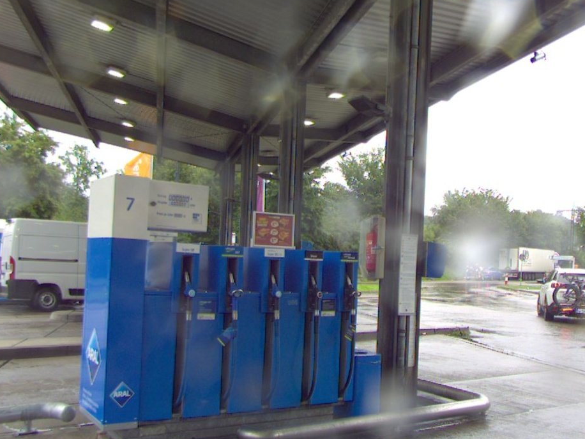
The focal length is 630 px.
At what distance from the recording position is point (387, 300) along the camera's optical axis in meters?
6.40

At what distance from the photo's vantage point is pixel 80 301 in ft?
14.9

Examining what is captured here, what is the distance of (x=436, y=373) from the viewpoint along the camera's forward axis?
8.12 m

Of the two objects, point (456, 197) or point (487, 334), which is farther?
point (456, 197)

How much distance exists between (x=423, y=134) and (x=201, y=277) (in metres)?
2.85

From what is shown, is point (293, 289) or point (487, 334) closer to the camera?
point (293, 289)

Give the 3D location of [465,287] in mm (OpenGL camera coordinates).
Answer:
(19188, -7314, -69329)

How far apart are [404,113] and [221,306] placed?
280 cm

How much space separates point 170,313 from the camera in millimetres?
4864

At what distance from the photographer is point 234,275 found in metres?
5.10

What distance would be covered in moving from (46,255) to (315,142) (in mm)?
9565

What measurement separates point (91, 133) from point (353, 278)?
20077mm

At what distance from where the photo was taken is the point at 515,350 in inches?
425

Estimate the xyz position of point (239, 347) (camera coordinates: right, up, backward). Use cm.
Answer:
(-44, -101, -514)

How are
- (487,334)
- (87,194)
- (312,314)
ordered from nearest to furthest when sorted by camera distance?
(87,194) < (312,314) < (487,334)

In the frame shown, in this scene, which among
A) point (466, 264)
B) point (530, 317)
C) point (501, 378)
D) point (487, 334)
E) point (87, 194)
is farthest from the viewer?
point (466, 264)

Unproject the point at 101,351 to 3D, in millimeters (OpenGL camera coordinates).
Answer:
(-1380, -916, -4499)

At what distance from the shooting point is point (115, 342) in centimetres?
454

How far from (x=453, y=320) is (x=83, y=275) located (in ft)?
34.8

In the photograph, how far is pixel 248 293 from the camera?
5.20 m

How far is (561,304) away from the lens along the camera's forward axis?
17168mm

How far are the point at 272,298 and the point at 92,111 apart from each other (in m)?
17.5

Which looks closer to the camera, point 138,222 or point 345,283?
point 138,222
